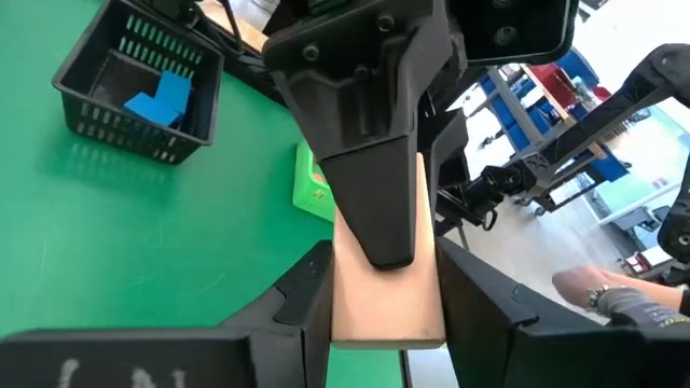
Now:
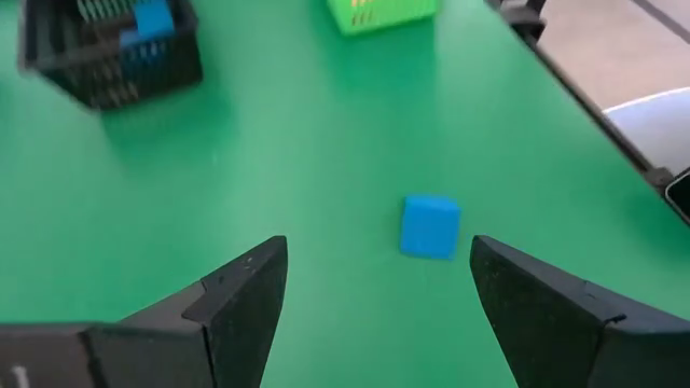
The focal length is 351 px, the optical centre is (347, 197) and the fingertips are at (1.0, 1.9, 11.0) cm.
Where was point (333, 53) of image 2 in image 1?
[278, 214]
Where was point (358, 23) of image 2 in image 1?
[307, 206]
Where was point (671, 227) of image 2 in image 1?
out of view
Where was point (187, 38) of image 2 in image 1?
[192, 145]
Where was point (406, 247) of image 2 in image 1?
out of view
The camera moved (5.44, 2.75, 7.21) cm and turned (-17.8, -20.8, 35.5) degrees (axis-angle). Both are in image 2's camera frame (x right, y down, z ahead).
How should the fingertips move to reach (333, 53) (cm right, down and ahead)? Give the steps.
Match in image 1: (278, 214)
Lens distortion: small
With the camera's turn undone = (278, 214) rotated by (17.8, 20.8, -35.5) degrees = (389, 108)
Disparity in x = 389 − 333 = 56 px
Pixels from centre = 389 − 347 = 42 px
Depth = (focal length × move right − pixels from centre × move ahead) ÷ disparity = (351 × 5.44 − 42 × 7.21) ÷ 56 = (1909.44 − 302.82) ÷ 56 = 1606.62 ÷ 56 = 28.7 cm
Right of the camera = (x − centre x) × depth ÷ focal length = (333 − 347) × 28.7 ÷ 351 = -1.1 cm
Down from the camera = (y − centre y) × depth ÷ focal length = (53 − 197) × 28.7 ÷ 351 = -11.8 cm
Offset = (right, down, depth) − fingertips = (-1.1, -11.8, 28.7) − (1.0, 1.9, 11.0) = (-2.1, -13.7, 17.7) cm
Between the fingers? no
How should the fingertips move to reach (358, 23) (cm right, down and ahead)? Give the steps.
Match in image 1: (307, 206)
Lens distortion: small
With the camera's turn undone = (307, 206) rotated by (17.8, 20.8, -35.5) degrees = (408, 82)
Disparity in y = 82 − 23 = 59 px
Pixels from centre = 82 − 197 = -115 px
Depth = (focal length × move down − pixels from centre × move ahead) ÷ disparity = (351 × 2.75 − (-115) × 7.21) ÷ 59 = (965.25 − (-829.15)) ÷ 59 = 1794.4 ÷ 59 = 30.4 cm
Right of the camera ≈ 0.9 cm
Down from the camera ≈ -15.3 cm
Offset = (right, down, depth) − fingertips = (0.9, -15.3, 30.4) − (1.0, 1.9, 11.0) = (-0.1, -17.2, 19.4) cm
Between the fingers? no
